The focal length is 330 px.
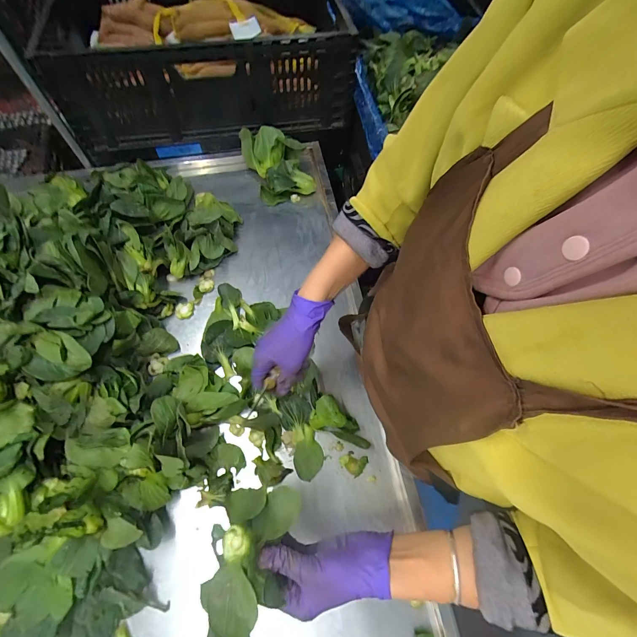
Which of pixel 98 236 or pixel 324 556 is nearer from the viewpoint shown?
pixel 324 556

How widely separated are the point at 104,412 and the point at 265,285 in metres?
0.34

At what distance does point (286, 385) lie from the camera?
0.44m

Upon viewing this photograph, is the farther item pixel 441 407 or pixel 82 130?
pixel 82 130

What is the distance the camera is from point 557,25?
0.18 metres

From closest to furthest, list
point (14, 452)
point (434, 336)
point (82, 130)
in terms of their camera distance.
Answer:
point (434, 336) < point (14, 452) < point (82, 130)

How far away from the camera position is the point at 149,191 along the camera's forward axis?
666 mm

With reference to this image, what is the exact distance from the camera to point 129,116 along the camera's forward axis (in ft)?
2.21

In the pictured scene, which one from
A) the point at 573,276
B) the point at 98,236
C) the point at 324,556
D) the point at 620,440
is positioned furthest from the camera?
the point at 98,236

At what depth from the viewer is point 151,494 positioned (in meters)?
0.46

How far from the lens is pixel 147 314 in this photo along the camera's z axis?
584 mm

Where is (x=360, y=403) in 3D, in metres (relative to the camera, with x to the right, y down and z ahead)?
(0.071, 0.143, 0.551)

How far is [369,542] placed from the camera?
0.36 m

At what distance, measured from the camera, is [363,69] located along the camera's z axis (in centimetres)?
78.6

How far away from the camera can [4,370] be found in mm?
415

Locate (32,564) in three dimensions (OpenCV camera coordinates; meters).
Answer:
(-0.343, 0.294, 0.391)

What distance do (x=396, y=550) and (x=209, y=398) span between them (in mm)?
313

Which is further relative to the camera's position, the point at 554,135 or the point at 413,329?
the point at 413,329

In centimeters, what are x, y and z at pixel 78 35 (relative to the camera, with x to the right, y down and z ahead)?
(-50.2, -59.2, 68.3)

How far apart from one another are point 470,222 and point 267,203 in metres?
0.59

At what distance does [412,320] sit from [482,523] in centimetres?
24.6

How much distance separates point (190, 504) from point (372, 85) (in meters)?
0.99

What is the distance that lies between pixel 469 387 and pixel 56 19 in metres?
0.97
